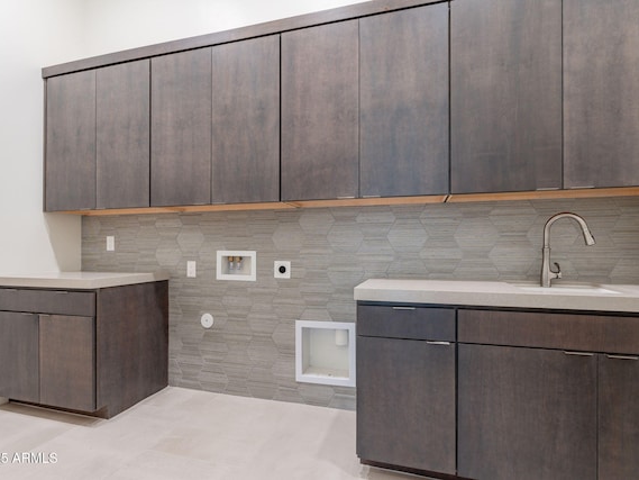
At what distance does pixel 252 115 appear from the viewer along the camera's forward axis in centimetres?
211

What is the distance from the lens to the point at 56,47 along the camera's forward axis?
9.17 feet

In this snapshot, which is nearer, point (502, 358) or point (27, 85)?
point (502, 358)

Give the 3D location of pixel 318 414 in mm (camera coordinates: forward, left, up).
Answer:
(2233, 4, -1104)

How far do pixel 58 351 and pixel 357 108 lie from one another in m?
2.26

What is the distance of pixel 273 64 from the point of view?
2064 mm

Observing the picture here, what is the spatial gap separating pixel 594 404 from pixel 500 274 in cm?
79

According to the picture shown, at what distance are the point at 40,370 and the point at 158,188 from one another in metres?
1.32

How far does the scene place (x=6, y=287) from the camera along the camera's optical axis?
2358 millimetres

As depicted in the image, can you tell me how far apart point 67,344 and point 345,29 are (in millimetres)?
2417

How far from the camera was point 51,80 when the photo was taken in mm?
2652

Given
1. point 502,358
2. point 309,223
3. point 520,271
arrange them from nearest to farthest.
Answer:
point 502,358 → point 520,271 → point 309,223

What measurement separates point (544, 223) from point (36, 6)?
3.74 metres

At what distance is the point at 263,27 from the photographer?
2079mm

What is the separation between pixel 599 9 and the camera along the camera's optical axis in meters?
1.53

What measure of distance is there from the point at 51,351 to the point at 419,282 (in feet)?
7.33

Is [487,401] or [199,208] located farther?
[199,208]

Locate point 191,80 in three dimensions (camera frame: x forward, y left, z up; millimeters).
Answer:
(2250, 800, 1001)

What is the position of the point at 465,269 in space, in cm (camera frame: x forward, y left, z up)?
(204, -87, -17)

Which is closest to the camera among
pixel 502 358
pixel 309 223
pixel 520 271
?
pixel 502 358

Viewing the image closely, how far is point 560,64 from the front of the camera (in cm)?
158

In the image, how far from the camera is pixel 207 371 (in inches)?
102

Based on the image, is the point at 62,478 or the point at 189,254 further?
the point at 189,254
